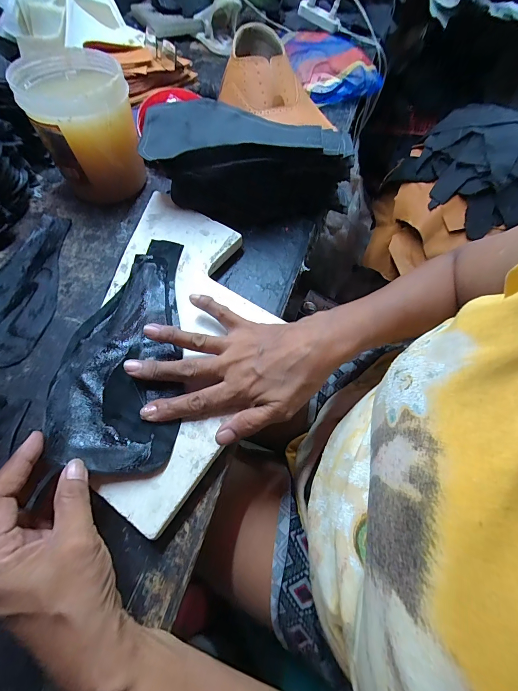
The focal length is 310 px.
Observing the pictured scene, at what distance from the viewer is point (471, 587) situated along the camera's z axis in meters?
0.122

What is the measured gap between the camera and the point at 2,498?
187 millimetres

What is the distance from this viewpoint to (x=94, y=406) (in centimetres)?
25.8

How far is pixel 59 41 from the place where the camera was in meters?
0.529

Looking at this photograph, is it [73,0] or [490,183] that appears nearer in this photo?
[73,0]

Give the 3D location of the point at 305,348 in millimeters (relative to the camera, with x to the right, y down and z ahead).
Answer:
(39, 3, 256)

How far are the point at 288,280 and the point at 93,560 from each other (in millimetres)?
318

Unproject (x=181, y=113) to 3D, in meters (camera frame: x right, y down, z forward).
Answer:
(-0.095, -0.285, 0.374)

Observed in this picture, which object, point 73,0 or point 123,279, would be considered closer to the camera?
point 123,279

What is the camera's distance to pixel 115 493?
0.239 metres

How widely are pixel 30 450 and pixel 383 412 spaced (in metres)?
0.239

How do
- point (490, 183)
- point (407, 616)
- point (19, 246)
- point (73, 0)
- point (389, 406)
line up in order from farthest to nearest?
point (490, 183)
point (73, 0)
point (19, 246)
point (389, 406)
point (407, 616)

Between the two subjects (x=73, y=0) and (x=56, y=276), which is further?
(x=73, y=0)

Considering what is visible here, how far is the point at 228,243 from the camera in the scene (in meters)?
0.373

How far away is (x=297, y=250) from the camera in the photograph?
1.327ft

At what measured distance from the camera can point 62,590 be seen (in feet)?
0.559

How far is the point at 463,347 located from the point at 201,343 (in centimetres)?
19.5

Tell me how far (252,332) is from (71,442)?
17.1 centimetres

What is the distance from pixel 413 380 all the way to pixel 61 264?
0.404m

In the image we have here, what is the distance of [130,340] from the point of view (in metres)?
0.290

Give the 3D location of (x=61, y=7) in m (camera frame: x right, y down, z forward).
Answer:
(-0.343, -0.585, 0.529)

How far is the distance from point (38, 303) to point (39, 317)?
19 millimetres

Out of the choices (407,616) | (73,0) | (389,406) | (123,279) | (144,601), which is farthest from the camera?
(73,0)
